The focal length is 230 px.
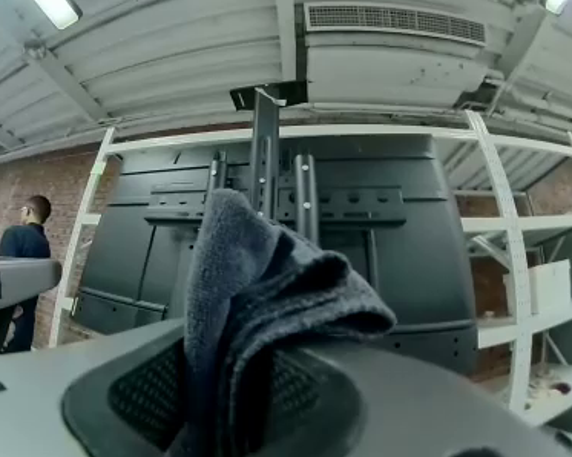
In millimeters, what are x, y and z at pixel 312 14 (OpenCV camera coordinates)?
(231, -1201, 1064)

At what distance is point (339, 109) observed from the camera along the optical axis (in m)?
1.656

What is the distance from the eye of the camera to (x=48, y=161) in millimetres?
1905

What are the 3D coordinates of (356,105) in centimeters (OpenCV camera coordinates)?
(56.3, -89.6, 164.6)

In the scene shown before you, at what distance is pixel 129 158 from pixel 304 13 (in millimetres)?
1299

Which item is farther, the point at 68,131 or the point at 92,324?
the point at 68,131

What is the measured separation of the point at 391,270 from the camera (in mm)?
566

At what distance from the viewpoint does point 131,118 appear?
192.7 cm

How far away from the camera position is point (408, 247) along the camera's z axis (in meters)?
0.582

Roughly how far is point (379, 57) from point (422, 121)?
0.697m

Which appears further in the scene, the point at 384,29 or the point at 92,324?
the point at 384,29

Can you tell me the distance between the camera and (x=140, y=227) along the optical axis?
63.8cm

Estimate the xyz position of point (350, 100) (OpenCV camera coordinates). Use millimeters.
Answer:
(515, -924, 1624)

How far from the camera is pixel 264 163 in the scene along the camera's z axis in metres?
0.579

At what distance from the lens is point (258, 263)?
93 mm

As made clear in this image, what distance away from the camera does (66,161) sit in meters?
1.860

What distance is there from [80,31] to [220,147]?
1.913 meters

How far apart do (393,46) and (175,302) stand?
1760mm

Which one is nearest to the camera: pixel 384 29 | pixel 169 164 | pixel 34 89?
pixel 169 164

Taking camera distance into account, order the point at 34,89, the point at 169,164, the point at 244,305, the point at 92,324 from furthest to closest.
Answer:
1. the point at 34,89
2. the point at 169,164
3. the point at 92,324
4. the point at 244,305

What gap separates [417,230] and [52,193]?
3111 mm

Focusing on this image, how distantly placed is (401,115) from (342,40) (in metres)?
0.774
